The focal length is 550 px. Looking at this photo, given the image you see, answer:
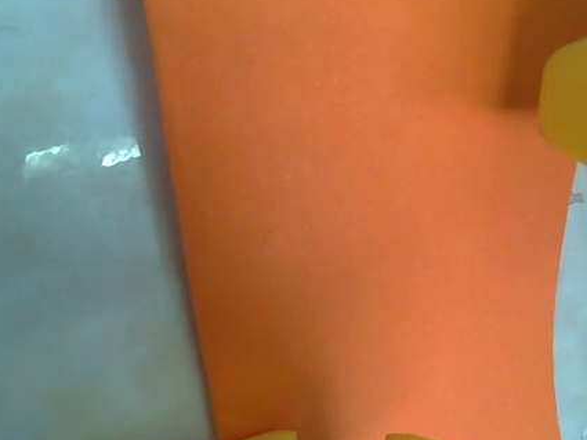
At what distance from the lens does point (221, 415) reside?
0.085 meters

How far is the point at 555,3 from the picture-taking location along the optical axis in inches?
4.52

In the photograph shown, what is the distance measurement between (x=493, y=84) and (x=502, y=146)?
14mm

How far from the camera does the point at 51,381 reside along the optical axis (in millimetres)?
72

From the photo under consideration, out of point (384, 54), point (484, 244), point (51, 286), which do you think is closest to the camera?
point (51, 286)

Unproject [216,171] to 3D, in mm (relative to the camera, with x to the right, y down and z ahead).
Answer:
(-11, -7, 81)

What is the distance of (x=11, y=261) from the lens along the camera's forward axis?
0.069 metres

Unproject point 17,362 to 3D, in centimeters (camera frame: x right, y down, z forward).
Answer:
(-3.5, 1.8, 7.0)

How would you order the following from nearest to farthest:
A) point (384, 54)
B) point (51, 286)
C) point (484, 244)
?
1. point (51, 286)
2. point (384, 54)
3. point (484, 244)

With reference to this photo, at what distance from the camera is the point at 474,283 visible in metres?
0.118

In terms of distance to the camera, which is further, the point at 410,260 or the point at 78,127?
the point at 410,260

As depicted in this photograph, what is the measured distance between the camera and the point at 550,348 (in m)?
0.138

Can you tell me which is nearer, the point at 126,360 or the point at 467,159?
the point at 126,360

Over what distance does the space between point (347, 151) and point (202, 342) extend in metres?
0.040

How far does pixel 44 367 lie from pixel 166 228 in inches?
0.95

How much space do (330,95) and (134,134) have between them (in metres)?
0.033

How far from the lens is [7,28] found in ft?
0.219

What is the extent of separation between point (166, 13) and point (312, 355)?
2.27 inches

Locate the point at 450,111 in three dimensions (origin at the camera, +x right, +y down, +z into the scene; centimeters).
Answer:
(3.1, -2.2, 10.7)

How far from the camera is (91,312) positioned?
74 millimetres

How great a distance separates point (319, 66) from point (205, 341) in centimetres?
4.7

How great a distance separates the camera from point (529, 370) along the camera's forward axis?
0.134m

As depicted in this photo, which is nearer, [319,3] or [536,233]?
[319,3]
